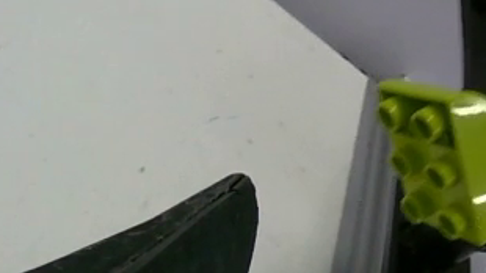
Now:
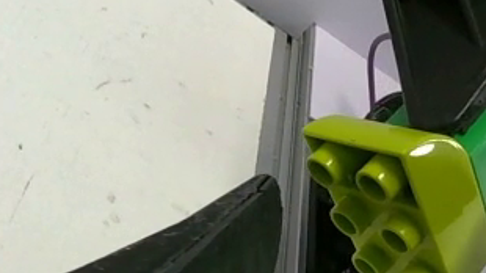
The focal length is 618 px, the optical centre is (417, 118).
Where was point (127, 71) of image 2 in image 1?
[235, 108]
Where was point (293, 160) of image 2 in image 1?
[378, 201]
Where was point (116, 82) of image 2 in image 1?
[225, 117]
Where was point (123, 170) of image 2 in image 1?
hidden
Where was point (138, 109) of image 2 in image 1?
[242, 143]
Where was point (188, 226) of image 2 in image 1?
on the gripper
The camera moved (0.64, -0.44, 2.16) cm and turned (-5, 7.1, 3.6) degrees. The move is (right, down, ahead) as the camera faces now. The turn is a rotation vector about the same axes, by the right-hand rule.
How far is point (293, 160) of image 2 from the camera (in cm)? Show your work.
Same point in image 1: (378, 201)
Lens distortion: small
Corrected for the turn = (378, 201) rotated by (5, -7.1, -3.6) degrees = (304, 152)
Shift in x = 304 - 293 = 11 px
Pixels from centre = 304 - 417 = -113 px
Depth = (focal length * move right - pixels from centre * move ahead) / shift = (618 * 0.64 - (-113) * 2.16) / 11 = (395.52 - (-244.08)) / 11 = 639.6 / 11 = 58.1 cm
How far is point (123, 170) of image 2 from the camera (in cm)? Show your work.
Same point in image 1: hidden, so can't triangulate
Estimated depth: about 43.7 cm
